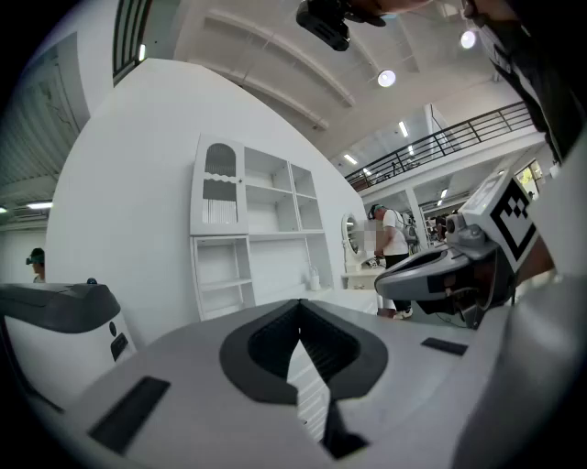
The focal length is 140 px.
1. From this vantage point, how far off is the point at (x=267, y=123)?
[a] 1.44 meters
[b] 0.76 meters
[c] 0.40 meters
[a] 1.44 meters
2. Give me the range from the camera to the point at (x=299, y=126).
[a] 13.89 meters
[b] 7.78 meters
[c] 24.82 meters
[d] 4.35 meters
[d] 4.35 meters
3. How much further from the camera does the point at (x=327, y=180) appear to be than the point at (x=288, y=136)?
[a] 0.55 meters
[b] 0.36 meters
[b] 0.36 meters
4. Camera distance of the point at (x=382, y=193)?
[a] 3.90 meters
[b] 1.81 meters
[a] 3.90 meters
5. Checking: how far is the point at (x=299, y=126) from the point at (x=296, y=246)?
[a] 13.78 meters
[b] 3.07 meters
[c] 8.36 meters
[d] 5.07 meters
[d] 5.07 meters
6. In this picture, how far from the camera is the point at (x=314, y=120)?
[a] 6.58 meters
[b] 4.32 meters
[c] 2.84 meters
[b] 4.32 meters
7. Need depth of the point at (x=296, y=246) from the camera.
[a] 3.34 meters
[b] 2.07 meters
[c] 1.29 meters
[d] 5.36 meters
[c] 1.29 meters
